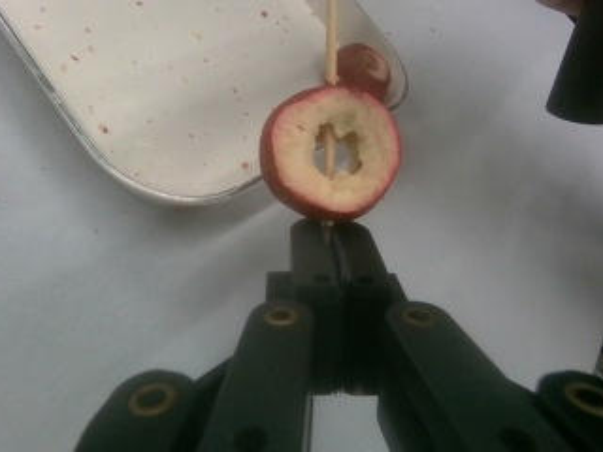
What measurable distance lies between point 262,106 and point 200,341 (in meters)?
0.095

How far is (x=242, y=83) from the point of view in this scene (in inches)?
6.43

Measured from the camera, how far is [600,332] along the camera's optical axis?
0.724 feet

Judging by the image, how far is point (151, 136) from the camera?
0.441 feet

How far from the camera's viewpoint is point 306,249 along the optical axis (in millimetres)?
90

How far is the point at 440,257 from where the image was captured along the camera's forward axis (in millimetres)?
183

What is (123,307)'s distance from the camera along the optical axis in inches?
4.39

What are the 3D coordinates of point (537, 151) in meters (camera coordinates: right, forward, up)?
(0.153, 0.270, 0.048)

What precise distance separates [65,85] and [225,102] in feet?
0.178

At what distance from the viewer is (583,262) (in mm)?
241

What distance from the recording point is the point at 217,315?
0.124 meters

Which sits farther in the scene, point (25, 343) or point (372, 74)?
point (372, 74)

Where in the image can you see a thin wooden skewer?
[330,44]

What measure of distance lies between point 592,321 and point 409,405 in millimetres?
212

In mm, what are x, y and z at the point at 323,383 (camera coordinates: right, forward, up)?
(4, 77, -29)

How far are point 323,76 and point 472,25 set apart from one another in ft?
0.581

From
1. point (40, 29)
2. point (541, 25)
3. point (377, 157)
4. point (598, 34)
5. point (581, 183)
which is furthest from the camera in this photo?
point (541, 25)

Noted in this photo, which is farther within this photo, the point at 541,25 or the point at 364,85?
the point at 541,25
